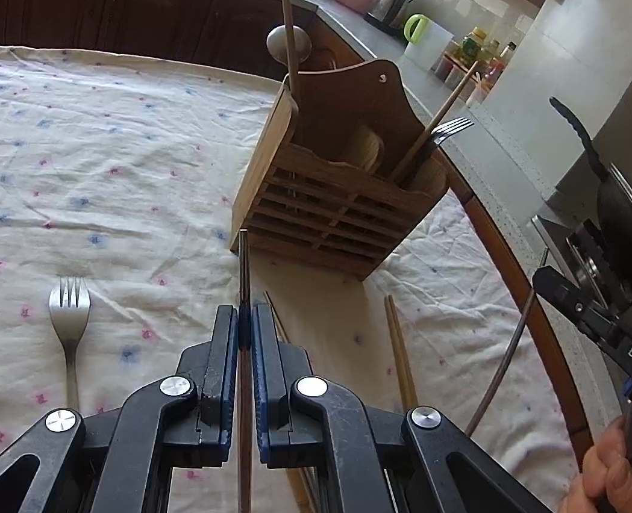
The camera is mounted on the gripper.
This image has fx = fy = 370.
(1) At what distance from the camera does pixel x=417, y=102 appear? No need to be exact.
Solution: approximately 0.74 m
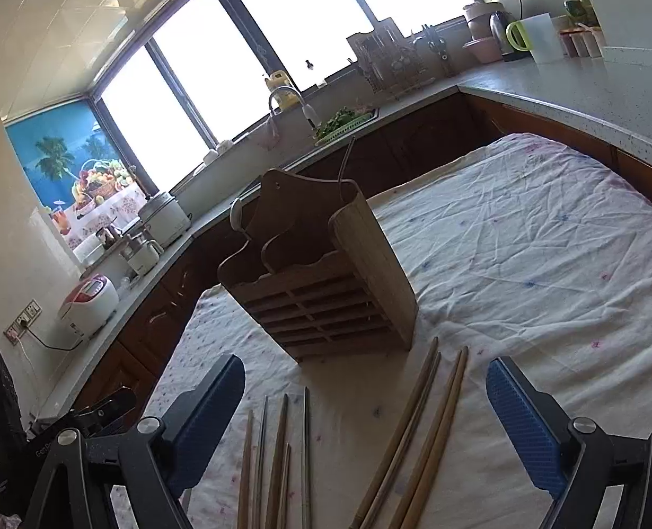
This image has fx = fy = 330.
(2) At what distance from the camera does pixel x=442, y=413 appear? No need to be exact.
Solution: approximately 0.21 m
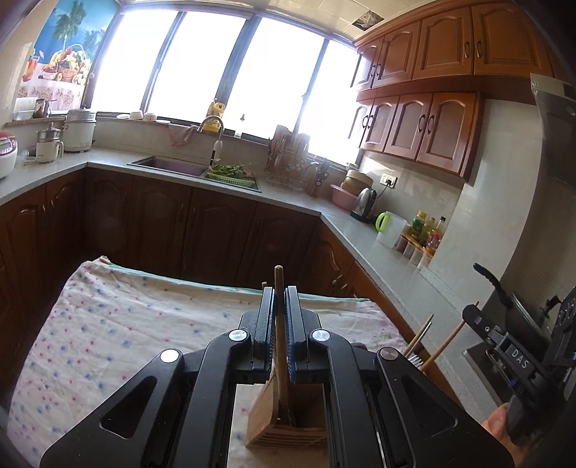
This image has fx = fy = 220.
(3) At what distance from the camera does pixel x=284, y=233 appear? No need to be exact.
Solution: approximately 1.26 m
